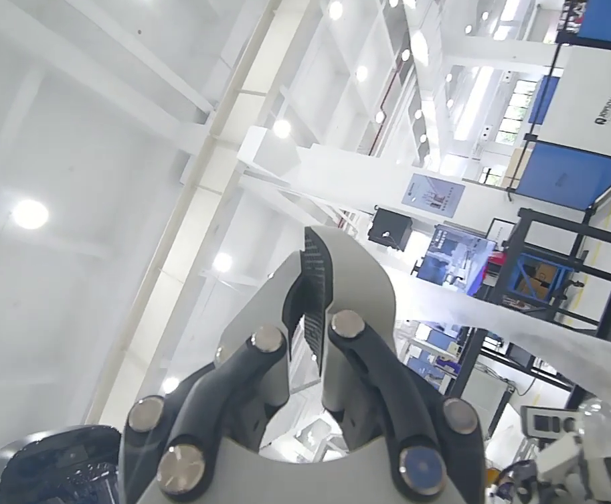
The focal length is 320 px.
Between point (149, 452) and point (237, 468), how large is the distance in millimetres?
19

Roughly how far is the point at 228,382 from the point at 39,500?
0.458 m

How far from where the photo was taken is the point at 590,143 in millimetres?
2869

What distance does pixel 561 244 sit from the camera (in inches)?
136.16

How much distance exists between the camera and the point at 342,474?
6.0 centimetres

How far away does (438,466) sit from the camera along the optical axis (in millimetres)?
58

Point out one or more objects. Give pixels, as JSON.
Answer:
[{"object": "film", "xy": [500, 322]}]

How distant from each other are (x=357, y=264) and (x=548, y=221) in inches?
34.56

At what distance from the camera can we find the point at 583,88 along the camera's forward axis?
236.2cm

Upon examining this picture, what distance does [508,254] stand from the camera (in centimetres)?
79.7

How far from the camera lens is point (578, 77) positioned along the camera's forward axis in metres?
2.301

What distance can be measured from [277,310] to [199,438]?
0.040 m

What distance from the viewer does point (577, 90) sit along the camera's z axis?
241.5 centimetres

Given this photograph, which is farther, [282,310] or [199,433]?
[282,310]

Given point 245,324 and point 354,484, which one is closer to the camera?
point 354,484

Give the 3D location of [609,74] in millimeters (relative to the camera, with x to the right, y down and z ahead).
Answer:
(2294, -1324, 2127)

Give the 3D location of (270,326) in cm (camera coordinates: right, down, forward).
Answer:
(-1.0, 2.1, 8.9)
